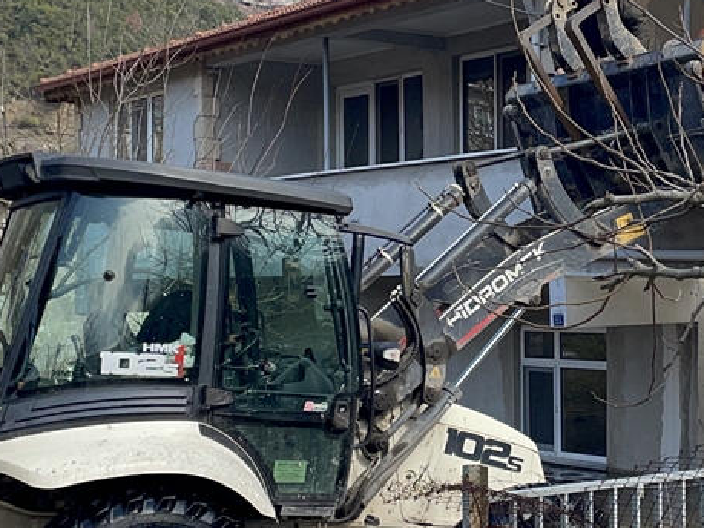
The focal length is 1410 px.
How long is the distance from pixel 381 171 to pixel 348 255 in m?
7.17

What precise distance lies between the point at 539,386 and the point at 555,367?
51 centimetres

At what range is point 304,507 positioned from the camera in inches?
328

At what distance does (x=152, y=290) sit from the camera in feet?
26.6

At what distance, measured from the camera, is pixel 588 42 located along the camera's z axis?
33.8 feet

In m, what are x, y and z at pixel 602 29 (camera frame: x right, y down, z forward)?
(1.83, -1.72, 10.21)

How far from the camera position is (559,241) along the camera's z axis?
968 centimetres

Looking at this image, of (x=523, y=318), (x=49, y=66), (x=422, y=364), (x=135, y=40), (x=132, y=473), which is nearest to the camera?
(x=132, y=473)

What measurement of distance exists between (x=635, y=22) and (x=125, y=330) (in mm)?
4924

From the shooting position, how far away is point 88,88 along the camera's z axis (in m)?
22.6

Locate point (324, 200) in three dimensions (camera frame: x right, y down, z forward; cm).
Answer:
(-16, -39, 868)

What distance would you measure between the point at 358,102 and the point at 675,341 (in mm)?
8723

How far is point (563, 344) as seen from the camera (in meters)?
16.3

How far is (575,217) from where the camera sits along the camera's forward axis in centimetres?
969

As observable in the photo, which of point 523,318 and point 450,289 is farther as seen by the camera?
point 523,318

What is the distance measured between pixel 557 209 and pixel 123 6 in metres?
36.7

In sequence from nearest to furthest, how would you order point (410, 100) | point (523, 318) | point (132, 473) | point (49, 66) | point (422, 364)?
point (132, 473) < point (422, 364) < point (523, 318) < point (410, 100) < point (49, 66)

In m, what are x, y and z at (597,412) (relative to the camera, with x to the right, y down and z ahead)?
(2.79, 1.69, 15.89)

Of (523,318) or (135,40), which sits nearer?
(523,318)

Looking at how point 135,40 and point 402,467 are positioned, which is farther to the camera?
point 135,40

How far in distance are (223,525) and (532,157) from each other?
344cm

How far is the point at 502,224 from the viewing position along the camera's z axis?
9.63 metres

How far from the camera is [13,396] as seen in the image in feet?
25.8
